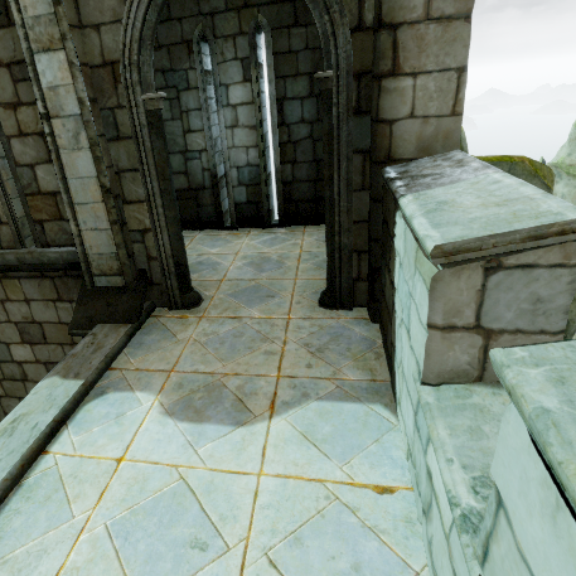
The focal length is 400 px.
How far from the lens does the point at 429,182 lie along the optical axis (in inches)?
117

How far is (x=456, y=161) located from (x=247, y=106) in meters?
4.78

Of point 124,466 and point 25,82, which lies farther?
point 25,82

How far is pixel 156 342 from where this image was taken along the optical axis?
14.4 ft

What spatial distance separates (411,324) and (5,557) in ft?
9.41

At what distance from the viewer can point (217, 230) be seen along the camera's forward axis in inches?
314

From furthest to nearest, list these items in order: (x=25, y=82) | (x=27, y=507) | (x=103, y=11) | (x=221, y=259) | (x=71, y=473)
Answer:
1. (x=221, y=259)
2. (x=25, y=82)
3. (x=103, y=11)
4. (x=71, y=473)
5. (x=27, y=507)

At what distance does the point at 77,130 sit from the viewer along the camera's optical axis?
4037mm

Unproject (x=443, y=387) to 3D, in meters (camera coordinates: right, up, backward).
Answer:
(0.82, -0.53, -2.32)

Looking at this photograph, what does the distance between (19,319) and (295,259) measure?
4313 mm

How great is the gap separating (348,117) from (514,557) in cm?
357

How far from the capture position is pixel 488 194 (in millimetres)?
2428

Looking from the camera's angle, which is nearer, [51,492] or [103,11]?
[51,492]

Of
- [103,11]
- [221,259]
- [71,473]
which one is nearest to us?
[71,473]

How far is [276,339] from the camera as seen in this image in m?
4.34

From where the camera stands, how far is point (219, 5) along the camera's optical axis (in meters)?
6.34

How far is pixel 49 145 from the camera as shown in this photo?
13.5ft

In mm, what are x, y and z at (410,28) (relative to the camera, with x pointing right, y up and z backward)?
(966, 2099, -3307)

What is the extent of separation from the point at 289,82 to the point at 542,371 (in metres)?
6.80

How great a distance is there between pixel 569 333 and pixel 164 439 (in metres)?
6.37

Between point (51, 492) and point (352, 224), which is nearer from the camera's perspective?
point (51, 492)

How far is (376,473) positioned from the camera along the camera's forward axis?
2842mm

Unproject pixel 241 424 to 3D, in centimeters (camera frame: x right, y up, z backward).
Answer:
(-39, -109, -327)
